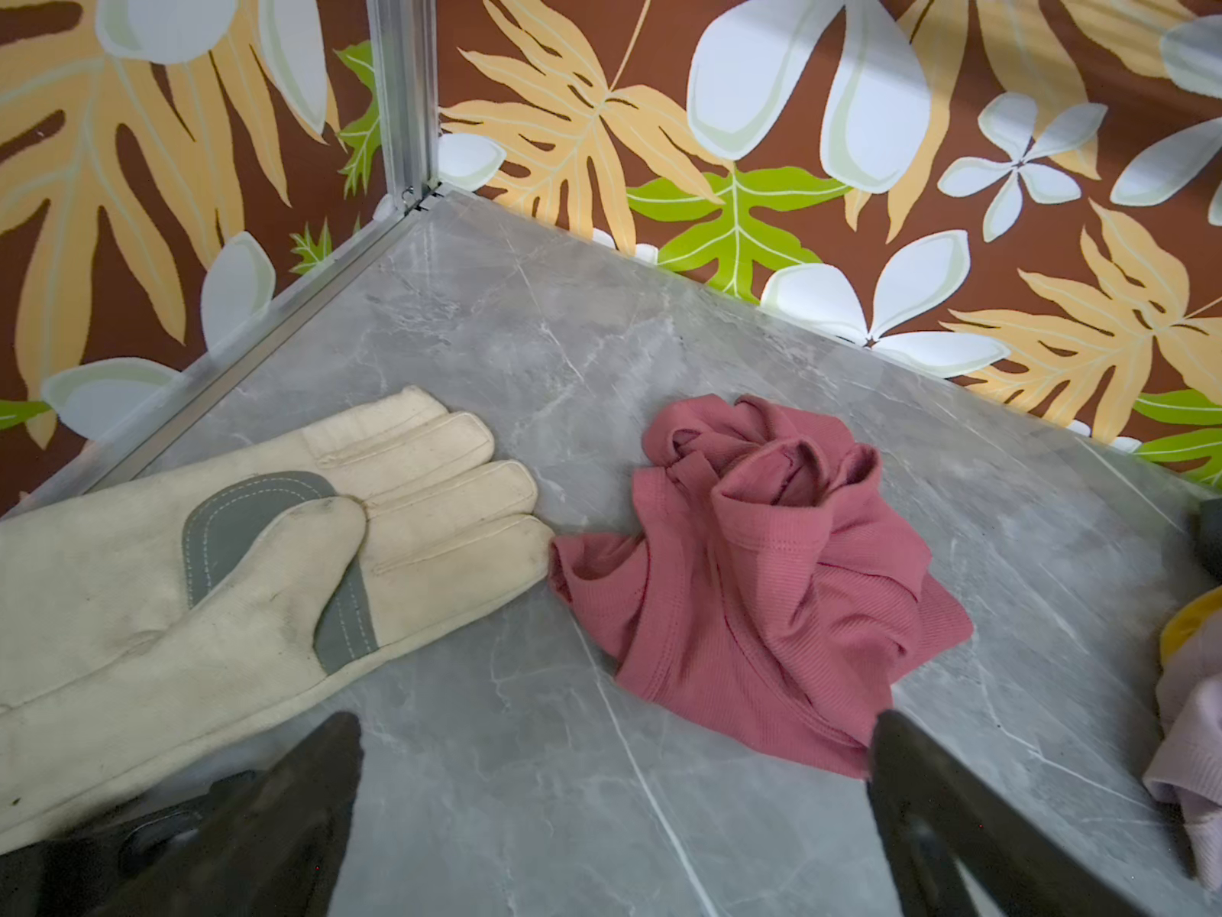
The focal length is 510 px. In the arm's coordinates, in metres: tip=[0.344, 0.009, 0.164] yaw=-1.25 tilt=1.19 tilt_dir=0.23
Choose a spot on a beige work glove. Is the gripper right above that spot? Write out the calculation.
Beige work glove: pixel (162, 578)
Where the gripper would land: (521, 850)
Error right in the picture ≈ -0.169 m
Error up in the picture ≈ 0.088 m
Picture right, in the arm's axes = (cos(yaw), sin(yaw)) = (cos(-1.25), sin(-1.25)) = (0.315, -0.949)
Picture up, in the arm's axes = (-sin(yaw), cos(yaw)) = (0.949, 0.315)
Move = error right × picture right + error up × picture up = -0.169 × (0.315, -0.949) + 0.088 × (0.949, 0.315) = (0.030, 0.188) m
Target = tip + move = (0.344, 0.009) + (0.030, 0.188) = (0.374, 0.197) m
Distance to move = √(0.030² + 0.188²) = 0.190 m
Lined up (within 0.02 m)? 0.190 ≥ 0.02, so no
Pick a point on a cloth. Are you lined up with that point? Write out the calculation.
Cloth: pixel (757, 578)
Where the gripper would land: (521, 850)
Error right in the picture ≈ 0.088 m
Error up in the picture ≈ 0.089 m
Picture right, in the arm's axes = (cos(yaw), sin(yaw)) = (cos(-1.25), sin(-1.25)) = (0.315, -0.949)
Picture up, in the arm's axes = (-sin(yaw), cos(yaw)) = (0.949, 0.315)
Move = error right × picture right + error up × picture up = 0.088 × (0.315, -0.949) + 0.089 × (0.949, 0.315) = (0.112, -0.055) m
Target = tip + move = (0.344, 0.009) + (0.112, -0.055) = (0.456, -0.046) m
Distance to move = √(0.112² + (-0.055)²) = 0.125 m
Lined up (within 0.02 m)? 0.125 ≥ 0.02, so no
